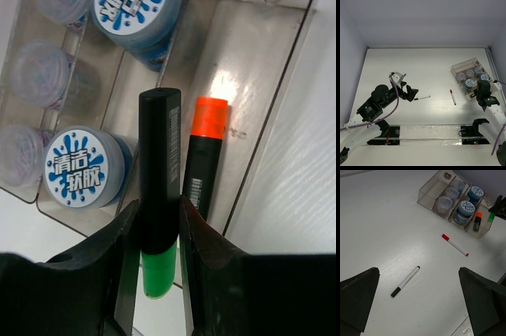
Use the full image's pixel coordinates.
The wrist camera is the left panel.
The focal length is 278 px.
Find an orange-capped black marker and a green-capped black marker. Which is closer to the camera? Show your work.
Orange-capped black marker: at (205, 150), depth ≈ 22.3 cm
Green-capped black marker: at (159, 176), depth ≈ 11.8 cm
Compare the depths: 11.8 < 22.3
Answer: green-capped black marker
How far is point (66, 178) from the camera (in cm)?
20.7
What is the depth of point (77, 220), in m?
0.232
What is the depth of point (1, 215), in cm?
32.9
